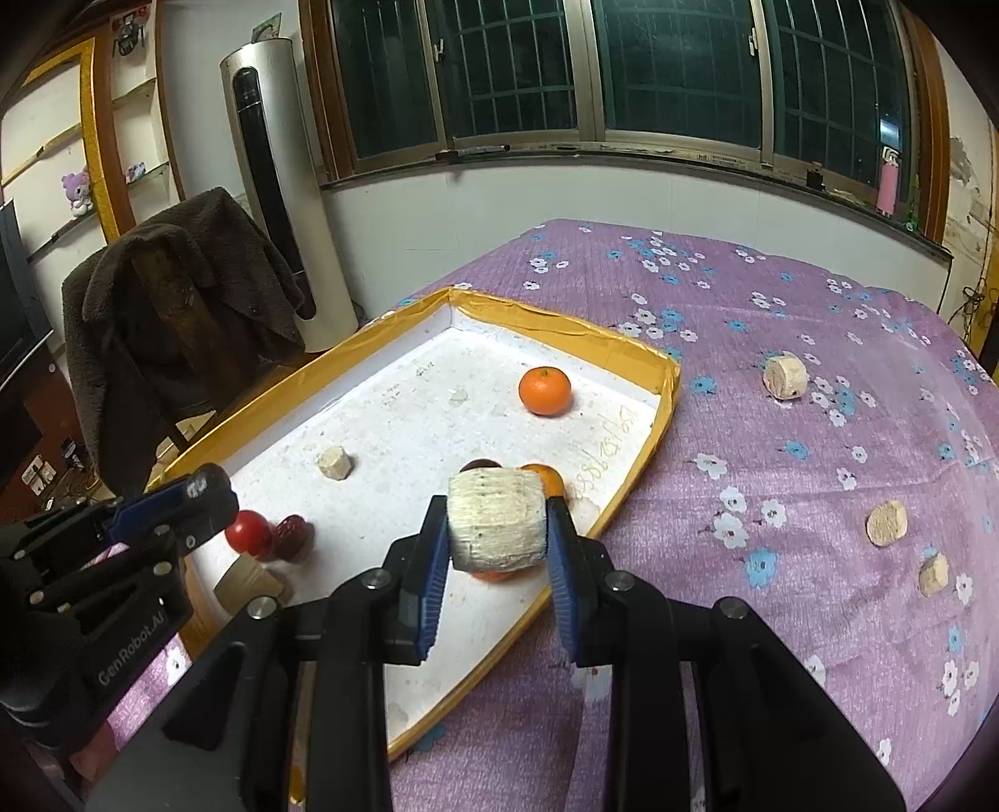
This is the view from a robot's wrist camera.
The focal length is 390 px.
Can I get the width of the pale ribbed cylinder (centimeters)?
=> 2.7 centimeters
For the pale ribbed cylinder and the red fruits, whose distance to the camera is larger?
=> the red fruits
